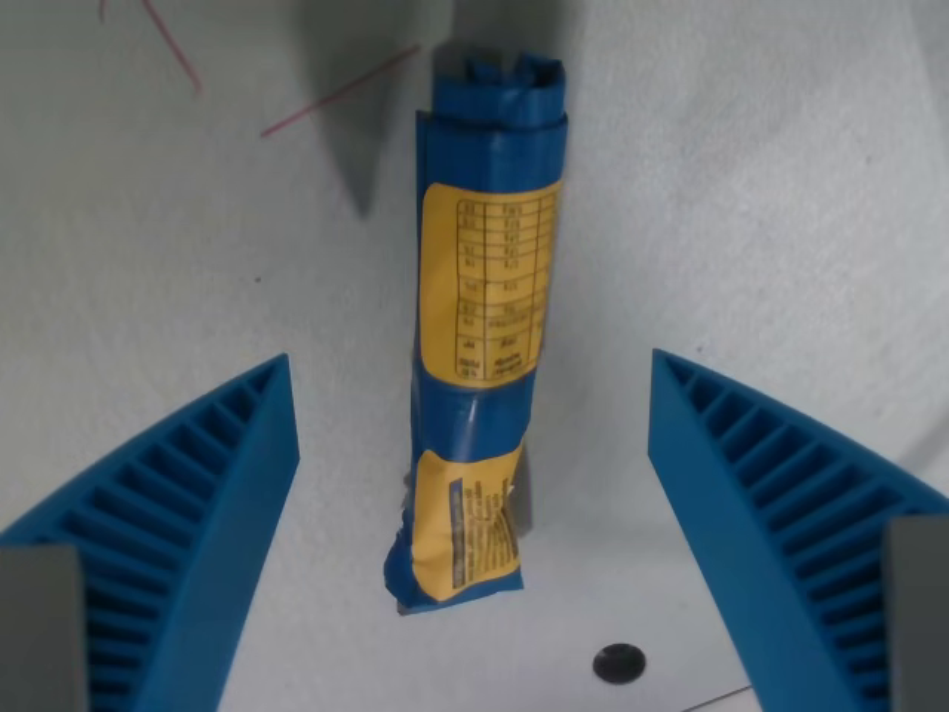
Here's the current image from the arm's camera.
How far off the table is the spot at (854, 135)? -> 0.0 cm
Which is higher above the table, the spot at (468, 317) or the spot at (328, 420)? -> The spot at (468, 317)
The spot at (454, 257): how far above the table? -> 3.2 cm
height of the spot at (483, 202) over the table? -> 3.5 cm
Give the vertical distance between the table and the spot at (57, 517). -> 14.6 cm
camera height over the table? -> 22.9 cm
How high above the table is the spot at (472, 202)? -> 3.4 cm
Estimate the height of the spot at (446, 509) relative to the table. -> 3.4 cm
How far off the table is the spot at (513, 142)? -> 3.5 cm
